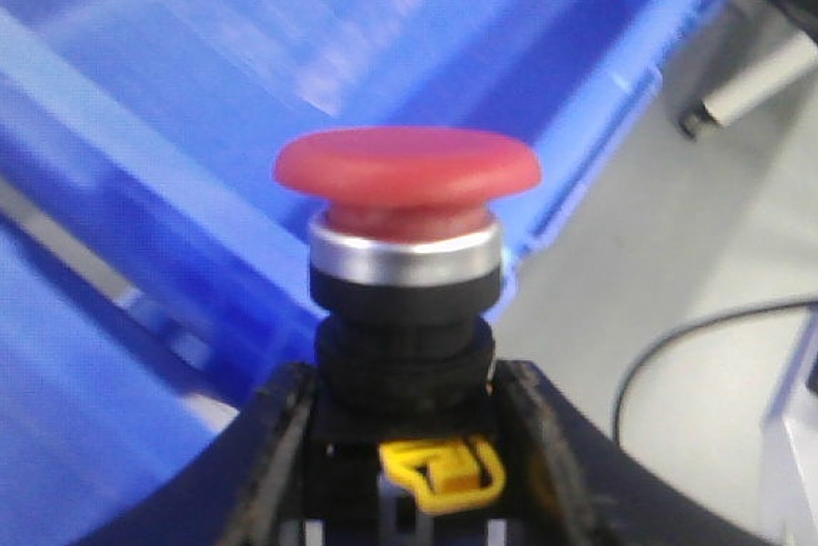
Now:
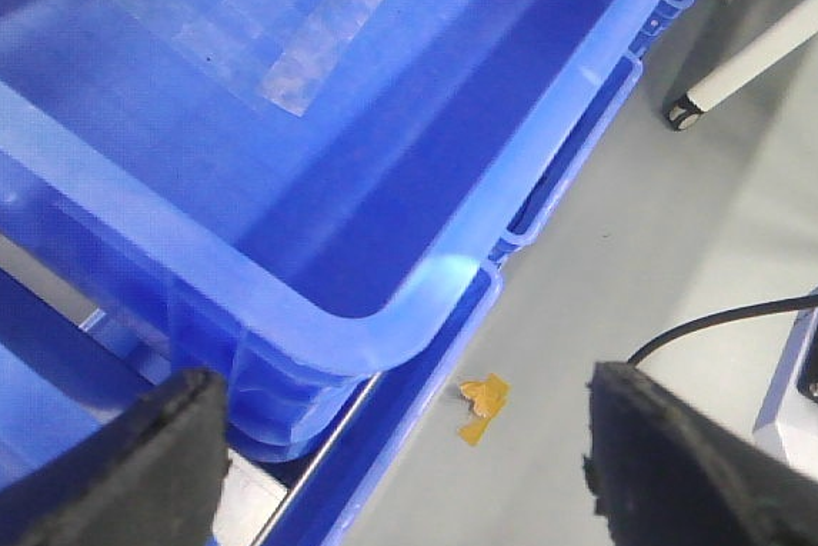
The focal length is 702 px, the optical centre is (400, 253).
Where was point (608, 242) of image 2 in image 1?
[621, 248]
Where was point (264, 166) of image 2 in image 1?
hidden
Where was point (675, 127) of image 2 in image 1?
[691, 136]
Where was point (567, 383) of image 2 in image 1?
[577, 387]
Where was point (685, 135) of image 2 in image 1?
[700, 143]
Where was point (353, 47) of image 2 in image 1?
[385, 51]
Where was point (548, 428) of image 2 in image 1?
hidden
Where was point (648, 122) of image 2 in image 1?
[664, 130]
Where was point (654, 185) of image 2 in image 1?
[668, 193]
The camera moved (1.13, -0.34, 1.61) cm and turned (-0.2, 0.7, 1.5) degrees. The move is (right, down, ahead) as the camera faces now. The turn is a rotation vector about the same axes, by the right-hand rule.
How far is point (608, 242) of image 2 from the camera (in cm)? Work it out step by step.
Same point in image 1: (621, 248)
Lens distortion: small
Without the rotation = (621, 248) rotated by (0.2, -0.7, -1.5) degrees = (611, 240)
Parallax in x = 611 - 608 = 3 px, too small to triangulate
Depth by eye ≈ 157.0 cm
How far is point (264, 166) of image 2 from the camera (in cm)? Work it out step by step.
Same point in image 1: hidden, so can't triangulate
Depth by eye ≈ 40.4 cm
